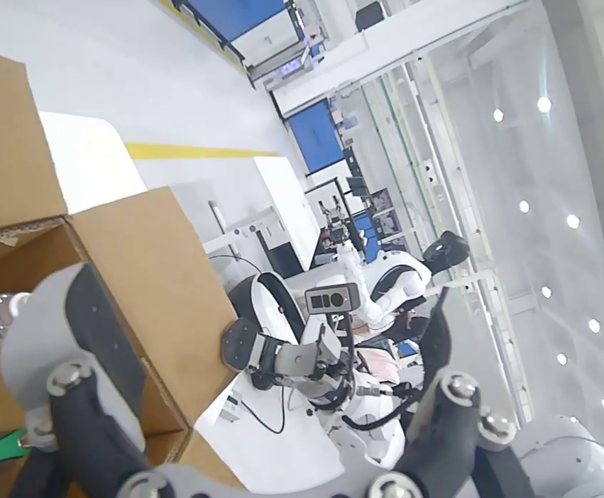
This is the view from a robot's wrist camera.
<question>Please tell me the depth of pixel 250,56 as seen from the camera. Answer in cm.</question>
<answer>494 cm</answer>
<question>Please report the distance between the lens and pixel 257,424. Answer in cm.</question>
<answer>191 cm</answer>
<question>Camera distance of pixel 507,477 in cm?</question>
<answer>7 cm</answer>
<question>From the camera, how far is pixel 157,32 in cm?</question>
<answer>270 cm</answer>
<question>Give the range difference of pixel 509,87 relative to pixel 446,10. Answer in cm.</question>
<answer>82 cm</answer>
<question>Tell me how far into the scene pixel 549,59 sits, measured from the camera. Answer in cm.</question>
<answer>482 cm</answer>
